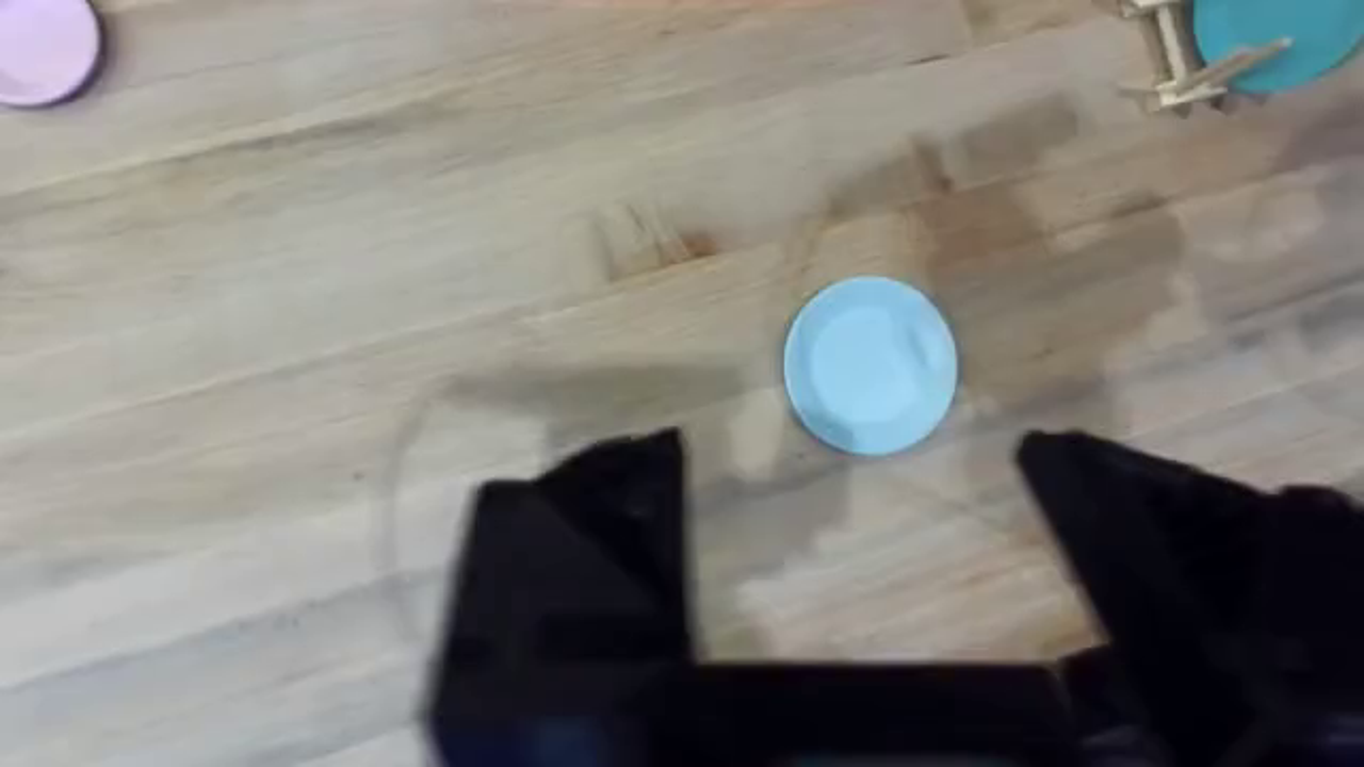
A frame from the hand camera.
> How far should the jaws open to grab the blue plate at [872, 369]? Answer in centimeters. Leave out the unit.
11.5
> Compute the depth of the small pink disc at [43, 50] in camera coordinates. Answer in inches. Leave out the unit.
17.8
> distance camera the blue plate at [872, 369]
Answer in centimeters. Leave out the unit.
50.1
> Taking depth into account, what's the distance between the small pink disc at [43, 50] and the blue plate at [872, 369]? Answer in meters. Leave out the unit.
0.531
